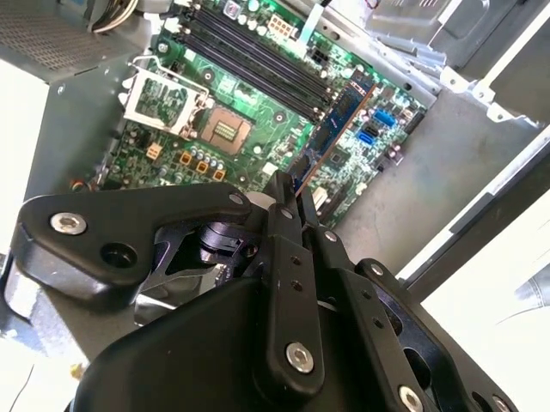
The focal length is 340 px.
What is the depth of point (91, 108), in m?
0.246
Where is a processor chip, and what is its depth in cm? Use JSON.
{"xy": [226, 130], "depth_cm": 33.2}
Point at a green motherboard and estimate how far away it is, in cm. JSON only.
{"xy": [247, 135], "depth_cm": 33.2}
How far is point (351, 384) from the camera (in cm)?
6.9
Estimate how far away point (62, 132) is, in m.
0.216
